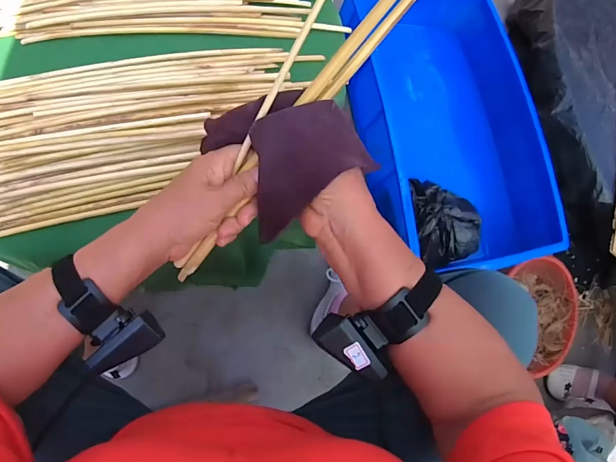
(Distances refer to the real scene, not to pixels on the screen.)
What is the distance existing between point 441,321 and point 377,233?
0.285 feet

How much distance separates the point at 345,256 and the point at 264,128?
120 millimetres

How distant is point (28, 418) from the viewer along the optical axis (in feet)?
0.884

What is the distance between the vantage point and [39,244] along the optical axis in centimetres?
50.6

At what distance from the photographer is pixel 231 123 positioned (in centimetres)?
34.5

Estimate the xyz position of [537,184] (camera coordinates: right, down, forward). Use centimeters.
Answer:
(50.8, -9.1, 80.6)

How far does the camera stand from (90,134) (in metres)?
0.506

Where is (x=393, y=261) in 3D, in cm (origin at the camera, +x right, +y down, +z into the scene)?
(6.7, 2.4, 31.9)

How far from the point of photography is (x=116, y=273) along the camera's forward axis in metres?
0.286

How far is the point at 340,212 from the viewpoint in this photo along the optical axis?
31.5 cm

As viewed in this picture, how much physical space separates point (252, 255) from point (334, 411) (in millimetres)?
369

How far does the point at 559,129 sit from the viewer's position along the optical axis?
0.778 meters

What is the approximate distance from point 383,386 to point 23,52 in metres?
0.710

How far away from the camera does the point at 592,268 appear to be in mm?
956

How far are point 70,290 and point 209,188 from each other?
0.136 metres

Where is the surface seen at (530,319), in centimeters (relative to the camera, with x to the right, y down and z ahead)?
(22.8, 9.1, 37.1)

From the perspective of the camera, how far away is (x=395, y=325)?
0.313 meters
